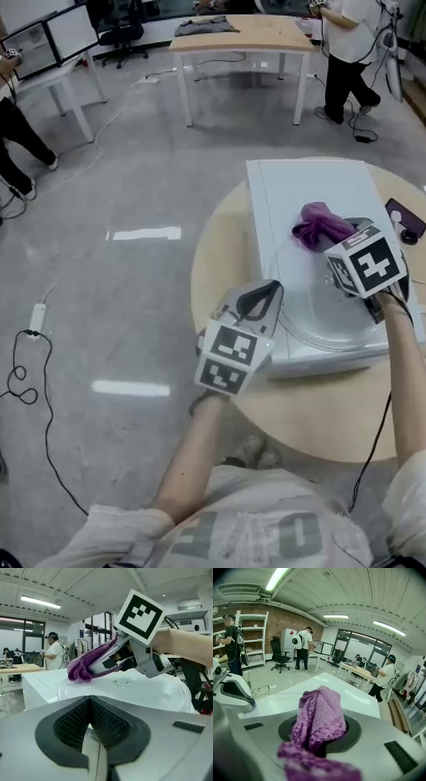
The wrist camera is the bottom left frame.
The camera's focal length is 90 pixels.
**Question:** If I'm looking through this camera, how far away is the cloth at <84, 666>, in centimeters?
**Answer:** roughly 21.9 centimeters

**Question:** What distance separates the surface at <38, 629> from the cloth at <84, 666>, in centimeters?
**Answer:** roughly 470.6 centimeters

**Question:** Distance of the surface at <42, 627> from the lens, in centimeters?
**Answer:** roughly 337.0 centimeters

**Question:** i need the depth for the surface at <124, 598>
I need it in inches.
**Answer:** roughly 94.0 inches

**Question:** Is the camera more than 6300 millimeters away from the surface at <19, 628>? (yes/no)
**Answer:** no

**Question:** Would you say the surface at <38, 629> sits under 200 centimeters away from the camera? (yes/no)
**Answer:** no

